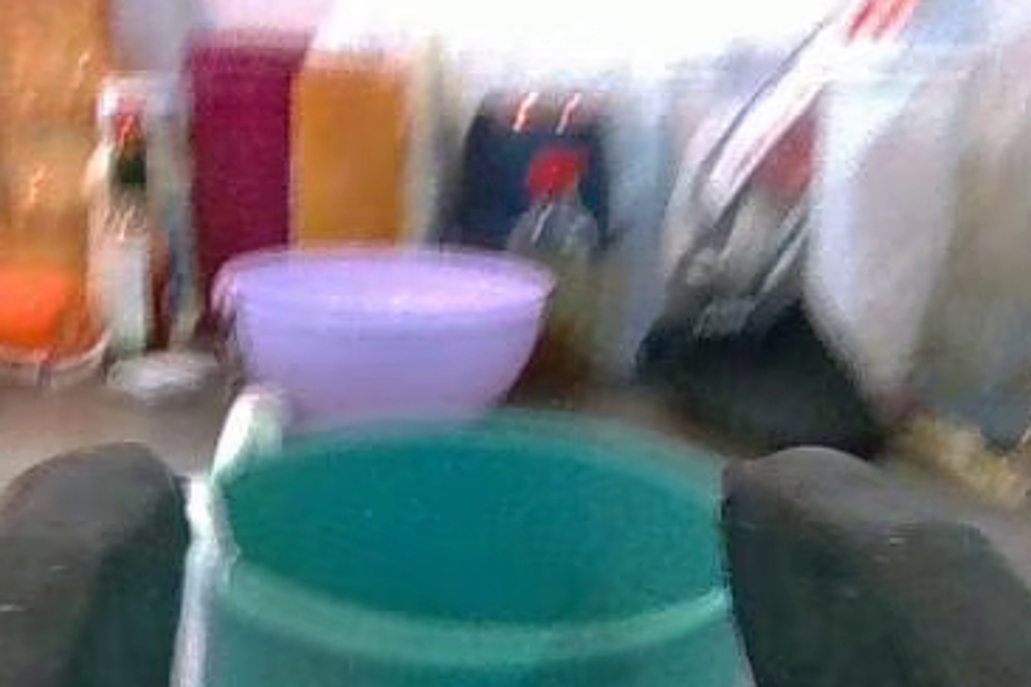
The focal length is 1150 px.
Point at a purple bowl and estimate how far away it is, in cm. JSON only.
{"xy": [322, 328], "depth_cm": 43.1}
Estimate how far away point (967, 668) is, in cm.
6.4
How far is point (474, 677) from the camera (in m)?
0.127
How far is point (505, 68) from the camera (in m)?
0.567
